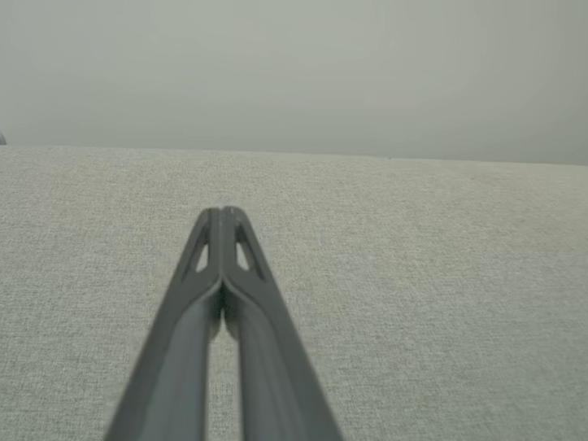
How far away from the viewer does the surface at x=559, y=172 sit? I need it in centimetres.
55.7 centimetres.
Taking depth into account, what's the distance between the surface at x=212, y=98 and the surface at x=126, y=316? I need it in centimetres.
47.8 centimetres.
From where this photo was taken, how far away is the surface at x=33, y=98? I need it in centimetres.
59.8 centimetres.
what is the distance from camera to the surface at x=167, y=33 minus the distance to the surface at x=390, y=356
I need it in centimetres.
30.0 centimetres.
Does the surface at x=520, y=265 fall at a range of less than 21 centimetres from the camera?
No.
distance from the surface at x=390, y=356 to the surface at x=33, y=98? I need it in centimetres.
66.8 centimetres.
depth from camera for the surface at x=212, y=98
I need it in centimetres.
64.2 centimetres.
Estimate how far from the lens the surface at x=126, y=316 is. I need it in centimetres.
24.6 centimetres.
